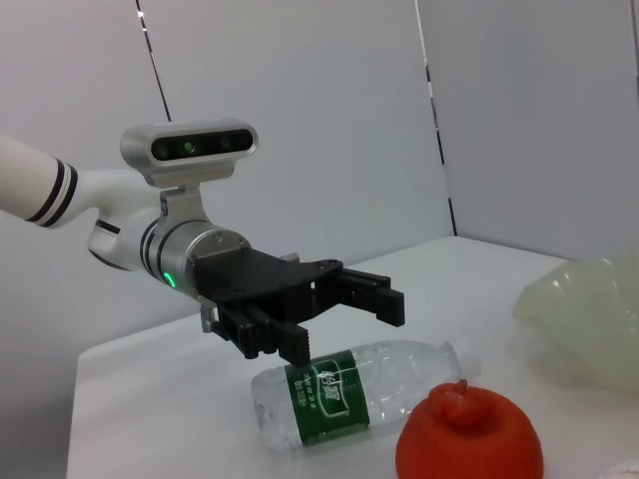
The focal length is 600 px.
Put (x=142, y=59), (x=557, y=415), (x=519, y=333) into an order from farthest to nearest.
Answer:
(x=142, y=59), (x=519, y=333), (x=557, y=415)

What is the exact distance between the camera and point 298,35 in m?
0.87

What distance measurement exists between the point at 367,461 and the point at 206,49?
609 mm

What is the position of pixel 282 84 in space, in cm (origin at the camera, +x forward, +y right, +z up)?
(87.4, -6.4, 22.6)

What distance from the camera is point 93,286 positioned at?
0.84m

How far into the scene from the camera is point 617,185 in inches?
25.57

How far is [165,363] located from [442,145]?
0.54 m

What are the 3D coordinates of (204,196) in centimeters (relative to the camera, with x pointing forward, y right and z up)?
(87.1, -17.6, 6.5)

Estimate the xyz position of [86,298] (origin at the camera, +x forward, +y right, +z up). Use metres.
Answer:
(0.840, -0.331, -0.080)

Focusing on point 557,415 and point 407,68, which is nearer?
point 557,415

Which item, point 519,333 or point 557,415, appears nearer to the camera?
point 557,415

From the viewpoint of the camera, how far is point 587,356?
44.6cm

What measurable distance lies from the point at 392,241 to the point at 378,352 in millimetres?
500

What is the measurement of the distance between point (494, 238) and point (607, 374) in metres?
0.47

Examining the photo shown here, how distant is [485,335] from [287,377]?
0.23 meters

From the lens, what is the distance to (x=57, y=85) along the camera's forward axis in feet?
2.55

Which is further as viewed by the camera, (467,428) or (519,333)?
(519,333)

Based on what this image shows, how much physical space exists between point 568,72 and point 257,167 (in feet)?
1.42

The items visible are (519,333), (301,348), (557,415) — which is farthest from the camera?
(519,333)

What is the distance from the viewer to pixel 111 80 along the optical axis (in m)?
0.80

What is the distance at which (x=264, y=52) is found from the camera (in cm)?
85.7

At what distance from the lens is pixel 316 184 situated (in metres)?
0.92

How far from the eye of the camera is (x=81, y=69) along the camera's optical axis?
0.78 metres
